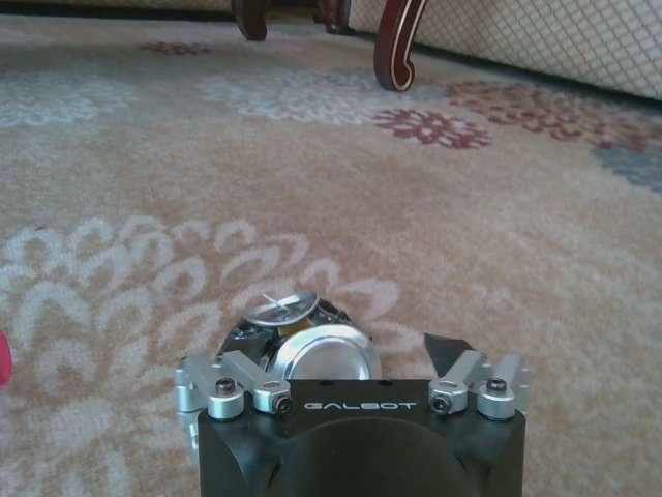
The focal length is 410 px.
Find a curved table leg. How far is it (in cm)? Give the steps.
Pixel: (394, 67)
Opposite edges: (377, 39), (410, 45)
Apparent size = sqrt((410 - 377)^2 + (45 - 39)^2) = 34 px
Actual size ≈ 7.7 cm
Distance from the camera = focal length * actual size / apparent size = 410 * 7.7 / 34 = 92.9 cm
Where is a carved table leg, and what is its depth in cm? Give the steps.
Pixel: (251, 25)
Opposite edges: (237, 20), (265, 20)
Apparent size = 265 - 237 = 28 px
Actual size ≈ 9.3 cm
Distance from the camera = focal length * actual size / apparent size = 410 * 9.3 / 28 = 136.2 cm
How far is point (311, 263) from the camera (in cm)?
35.4
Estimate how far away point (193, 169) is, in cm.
48.7
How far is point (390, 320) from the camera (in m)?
0.304
